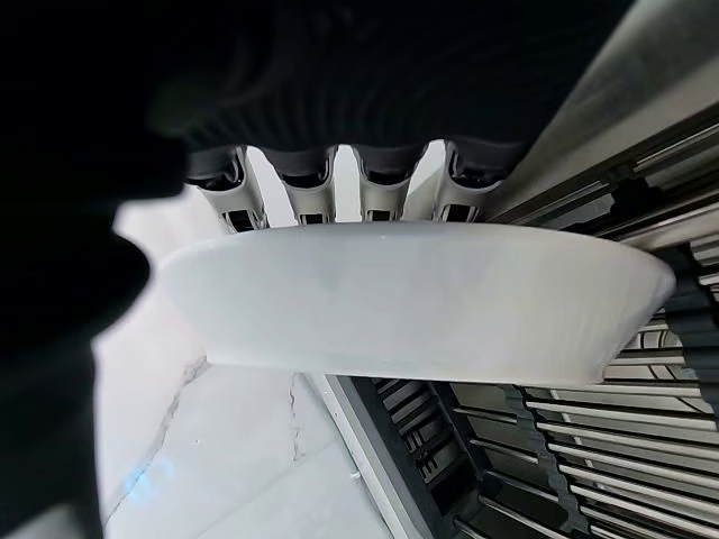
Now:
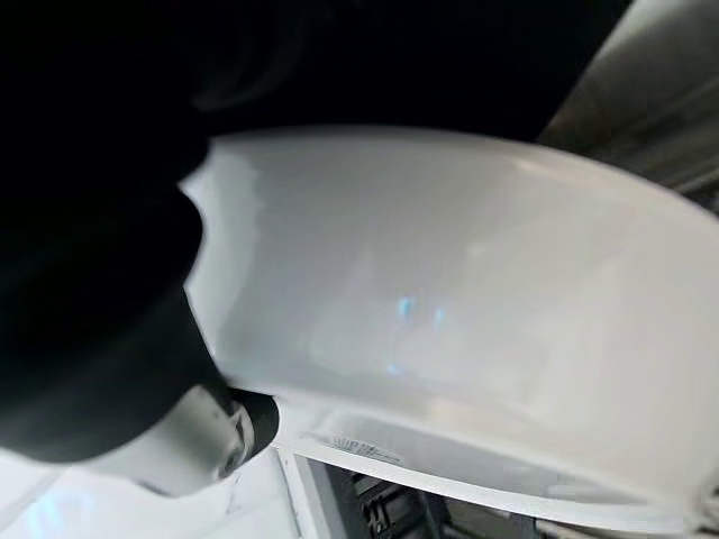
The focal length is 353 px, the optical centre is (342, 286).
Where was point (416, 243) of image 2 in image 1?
[412, 296]
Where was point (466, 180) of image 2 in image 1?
[435, 262]
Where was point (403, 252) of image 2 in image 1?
[406, 301]
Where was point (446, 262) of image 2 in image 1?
[431, 304]
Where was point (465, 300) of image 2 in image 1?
[447, 322]
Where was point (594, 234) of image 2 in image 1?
[514, 282]
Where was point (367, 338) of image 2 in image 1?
[393, 348]
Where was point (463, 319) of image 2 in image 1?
[447, 333]
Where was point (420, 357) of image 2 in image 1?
[425, 356]
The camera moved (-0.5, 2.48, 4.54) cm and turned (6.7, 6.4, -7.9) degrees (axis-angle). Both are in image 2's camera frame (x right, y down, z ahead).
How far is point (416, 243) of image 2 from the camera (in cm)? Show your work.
Match in image 1: (412, 296)
Lens distortion: small
Corrected for the turn = (412, 296) rotated by (-6.7, -6.4, 7.9) degrees = (368, 344)
Disparity in y = 344 - 243 = 101 px
Pixels from centre = 344 - 286 = 58 px
Depth = (focal length · move down - pixels from centre · move ahead) / disparity = (353 · 2.48 - 58 · 4.54) / 101 = (875.44 - 263.32) / 101 = 612.12 / 101 = 6.1 cm
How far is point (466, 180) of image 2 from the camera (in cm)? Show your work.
Match in image 1: (435, 262)
Lens distortion: small
Corrected for the turn = (435, 262) rotated by (-6.7, -6.4, 7.9) degrees = (394, 313)
Disparity in y = 313 - 180 = 133 px
Pixels from centre = 313 - 286 = 27 px
Depth = (focal length · move down - pixels from centre · move ahead) / disparity = (353 · 2.48 - 27 · 4.54) / 133 = (875.44 - 122.58) / 133 = 752.86 / 133 = 5.7 cm
